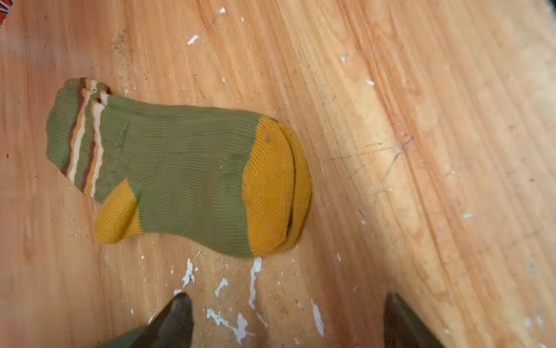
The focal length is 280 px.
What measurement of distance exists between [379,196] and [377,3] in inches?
3.52

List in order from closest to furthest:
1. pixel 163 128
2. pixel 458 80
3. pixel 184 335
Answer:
1. pixel 184 335
2. pixel 458 80
3. pixel 163 128

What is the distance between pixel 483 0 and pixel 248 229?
0.498 feet

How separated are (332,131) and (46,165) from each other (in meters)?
0.388

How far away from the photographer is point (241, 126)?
17.0 cm

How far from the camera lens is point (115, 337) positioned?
27.3 centimetres

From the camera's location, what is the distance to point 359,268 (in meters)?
0.144

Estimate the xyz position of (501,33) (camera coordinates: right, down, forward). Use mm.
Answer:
(90, -53, 107)

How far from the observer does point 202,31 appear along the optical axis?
0.665 ft

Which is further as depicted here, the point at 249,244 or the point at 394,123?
the point at 249,244

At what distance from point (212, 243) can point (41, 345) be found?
0.335m

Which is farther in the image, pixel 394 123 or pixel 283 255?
pixel 283 255

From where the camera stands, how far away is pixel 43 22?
0.375m

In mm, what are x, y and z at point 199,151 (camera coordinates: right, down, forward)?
(-54, -16, 196)

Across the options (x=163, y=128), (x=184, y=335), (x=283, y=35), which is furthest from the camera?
(x=163, y=128)

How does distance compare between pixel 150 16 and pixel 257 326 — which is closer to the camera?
pixel 257 326

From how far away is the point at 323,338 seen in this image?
157 millimetres

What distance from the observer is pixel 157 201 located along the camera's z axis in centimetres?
22.1

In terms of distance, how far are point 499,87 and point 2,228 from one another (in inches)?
24.84

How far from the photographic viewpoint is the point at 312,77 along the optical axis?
0.154 meters

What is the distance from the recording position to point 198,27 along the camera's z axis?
0.205 m

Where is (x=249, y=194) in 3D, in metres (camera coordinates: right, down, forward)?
(-0.016, 0.010, 0.163)

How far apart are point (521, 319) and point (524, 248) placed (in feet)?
0.082
